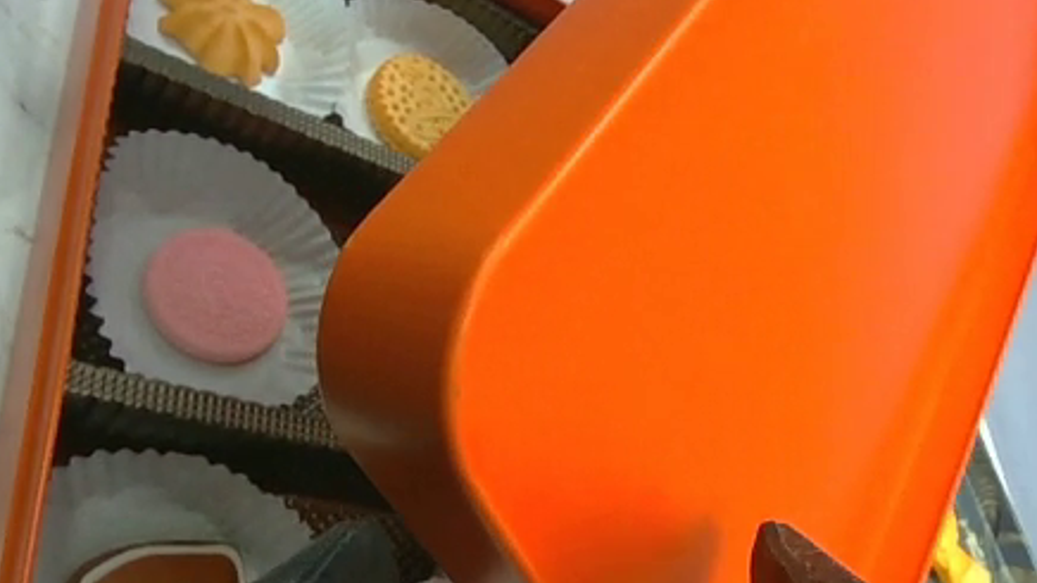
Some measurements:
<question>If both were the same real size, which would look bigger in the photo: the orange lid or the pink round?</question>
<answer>the orange lid</answer>
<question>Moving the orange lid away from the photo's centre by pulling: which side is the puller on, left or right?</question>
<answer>right</answer>
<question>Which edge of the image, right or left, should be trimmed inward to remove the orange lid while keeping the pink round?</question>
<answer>right</answer>
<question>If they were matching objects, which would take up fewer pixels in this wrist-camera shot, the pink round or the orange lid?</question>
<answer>the pink round</answer>
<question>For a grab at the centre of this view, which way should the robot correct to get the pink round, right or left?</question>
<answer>left</answer>
